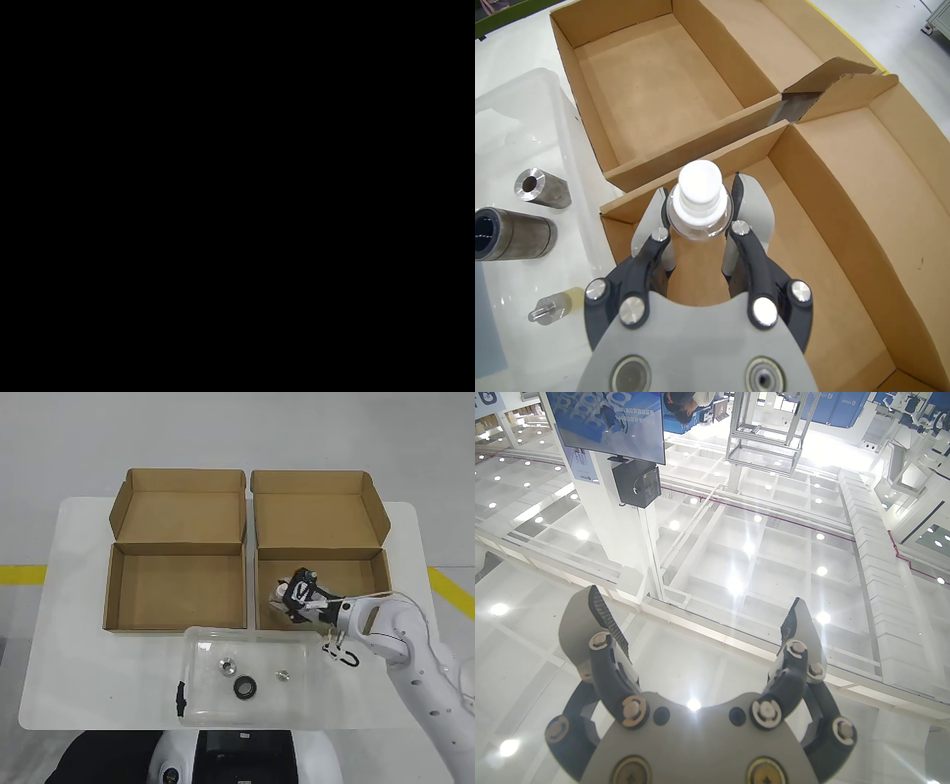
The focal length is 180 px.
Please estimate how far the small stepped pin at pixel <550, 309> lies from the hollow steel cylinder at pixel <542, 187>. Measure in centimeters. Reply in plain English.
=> Measured point to point, the small stepped pin at pixel <550, 309> and the hollow steel cylinder at pixel <542, 187> are 12.0 centimetres apart.
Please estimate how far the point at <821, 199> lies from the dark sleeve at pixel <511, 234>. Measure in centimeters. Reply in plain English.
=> Measured point to point, the point at <821, 199> and the dark sleeve at pixel <511, 234> are 31.7 centimetres apart.
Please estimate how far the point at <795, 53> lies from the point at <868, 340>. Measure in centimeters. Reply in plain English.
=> Measured point to point, the point at <795, 53> and the point at <868, 340> are 40.7 centimetres apart.
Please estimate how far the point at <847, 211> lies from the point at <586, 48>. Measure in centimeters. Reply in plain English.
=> Measured point to point, the point at <847, 211> and the point at <586, 48> are 47.0 centimetres apart.
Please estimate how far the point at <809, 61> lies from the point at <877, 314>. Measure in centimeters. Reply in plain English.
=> Measured point to point, the point at <809, 61> and the point at <877, 314> are 37.4 centimetres apart.
